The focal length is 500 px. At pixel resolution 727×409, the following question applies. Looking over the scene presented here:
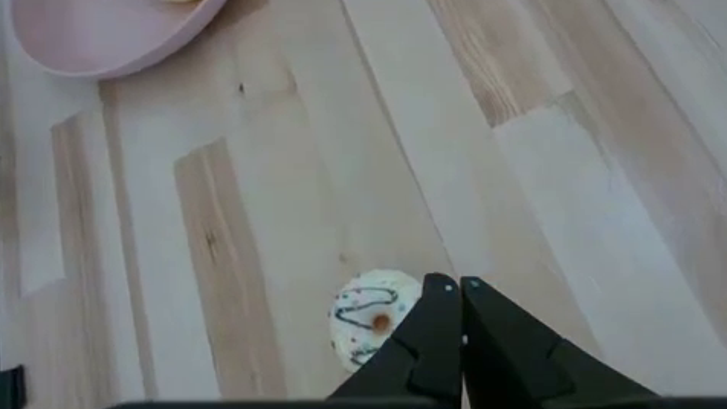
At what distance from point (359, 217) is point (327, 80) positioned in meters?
0.086

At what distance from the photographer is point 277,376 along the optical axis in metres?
0.245

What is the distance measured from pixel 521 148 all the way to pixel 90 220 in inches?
10.31

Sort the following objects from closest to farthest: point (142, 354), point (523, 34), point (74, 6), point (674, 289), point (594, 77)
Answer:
point (674, 289) → point (594, 77) → point (523, 34) → point (142, 354) → point (74, 6)

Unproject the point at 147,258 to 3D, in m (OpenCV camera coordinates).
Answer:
(-0.123, 0.031, 0.296)

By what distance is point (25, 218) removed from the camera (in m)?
0.342

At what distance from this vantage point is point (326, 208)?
262 mm

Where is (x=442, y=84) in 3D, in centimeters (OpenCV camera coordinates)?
(4.2, -6.3, 25.8)

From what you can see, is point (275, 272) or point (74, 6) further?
point (74, 6)

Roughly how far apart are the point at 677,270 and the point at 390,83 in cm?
16.7

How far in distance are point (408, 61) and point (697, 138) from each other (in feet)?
0.480

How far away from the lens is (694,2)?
0.221m

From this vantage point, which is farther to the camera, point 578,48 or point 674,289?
point 578,48

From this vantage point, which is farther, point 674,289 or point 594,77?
point 594,77

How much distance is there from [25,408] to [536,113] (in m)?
0.325

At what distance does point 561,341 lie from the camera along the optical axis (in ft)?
0.233

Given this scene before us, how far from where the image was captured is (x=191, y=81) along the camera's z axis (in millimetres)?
324

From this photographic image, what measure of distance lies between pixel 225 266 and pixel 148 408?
9.69 inches

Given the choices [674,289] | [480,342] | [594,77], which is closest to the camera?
[480,342]

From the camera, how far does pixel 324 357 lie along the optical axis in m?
0.239

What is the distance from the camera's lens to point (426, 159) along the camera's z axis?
0.818 ft

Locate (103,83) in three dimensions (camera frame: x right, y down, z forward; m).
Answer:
(-0.177, -0.083, 0.354)

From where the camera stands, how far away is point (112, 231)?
312 millimetres
